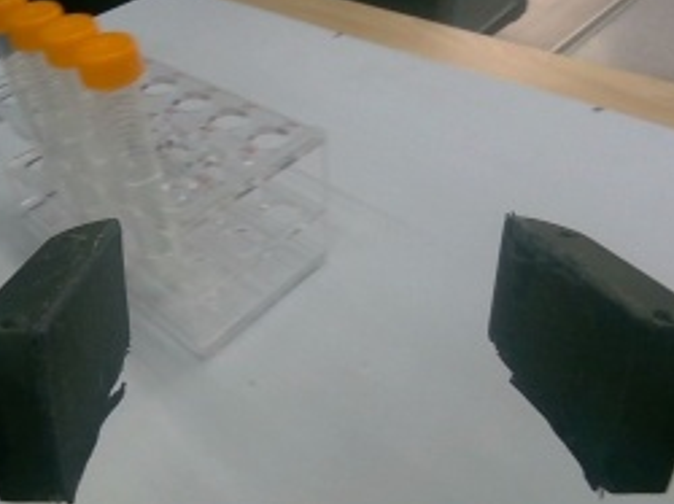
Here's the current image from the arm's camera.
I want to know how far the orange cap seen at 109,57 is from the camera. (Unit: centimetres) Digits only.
18.4
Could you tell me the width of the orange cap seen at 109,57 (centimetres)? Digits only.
1.9
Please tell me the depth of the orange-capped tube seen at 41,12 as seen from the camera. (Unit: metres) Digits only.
0.213
